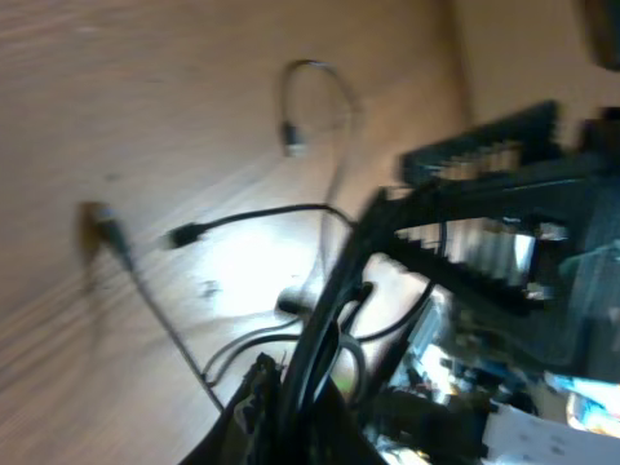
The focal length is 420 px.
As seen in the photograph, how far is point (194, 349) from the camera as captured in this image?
34.7cm

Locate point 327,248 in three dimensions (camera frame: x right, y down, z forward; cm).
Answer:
(1.9, 1.8, 48.0)

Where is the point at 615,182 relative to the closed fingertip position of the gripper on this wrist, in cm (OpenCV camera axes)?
(8.4, -4.7, 1.6)

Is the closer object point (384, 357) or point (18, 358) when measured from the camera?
point (18, 358)

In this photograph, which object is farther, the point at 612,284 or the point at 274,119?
the point at 274,119

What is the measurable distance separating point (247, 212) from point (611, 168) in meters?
0.306

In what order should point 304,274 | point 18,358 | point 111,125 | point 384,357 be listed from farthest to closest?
1. point 384,357
2. point 304,274
3. point 111,125
4. point 18,358

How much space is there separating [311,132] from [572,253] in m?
0.354

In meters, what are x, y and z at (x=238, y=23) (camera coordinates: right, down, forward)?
(-0.064, -0.186, 0.370)

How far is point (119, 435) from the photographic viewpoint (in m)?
0.300

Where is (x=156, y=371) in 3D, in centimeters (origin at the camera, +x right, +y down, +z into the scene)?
(-11.9, 10.8, 32.2)

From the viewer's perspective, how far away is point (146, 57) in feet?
1.001

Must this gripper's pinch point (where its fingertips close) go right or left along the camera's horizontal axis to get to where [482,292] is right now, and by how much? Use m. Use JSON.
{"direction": "right", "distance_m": 0.062}

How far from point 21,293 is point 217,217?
0.156 m

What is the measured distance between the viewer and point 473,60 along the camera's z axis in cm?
76.1

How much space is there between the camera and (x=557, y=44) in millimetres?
682

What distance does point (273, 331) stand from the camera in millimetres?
418

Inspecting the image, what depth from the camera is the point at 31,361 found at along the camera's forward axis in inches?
10.04

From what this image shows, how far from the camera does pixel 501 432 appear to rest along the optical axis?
42.7 cm

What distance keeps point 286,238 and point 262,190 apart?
57 millimetres

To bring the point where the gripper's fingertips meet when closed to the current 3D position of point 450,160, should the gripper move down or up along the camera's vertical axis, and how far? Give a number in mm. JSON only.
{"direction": "up", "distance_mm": 70}

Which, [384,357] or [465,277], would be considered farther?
[384,357]

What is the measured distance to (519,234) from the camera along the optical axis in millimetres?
135

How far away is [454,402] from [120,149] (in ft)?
1.445

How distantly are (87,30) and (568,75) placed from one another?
724 millimetres

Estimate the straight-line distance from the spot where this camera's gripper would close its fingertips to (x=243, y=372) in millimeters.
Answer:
316

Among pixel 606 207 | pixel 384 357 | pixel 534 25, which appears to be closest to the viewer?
pixel 606 207
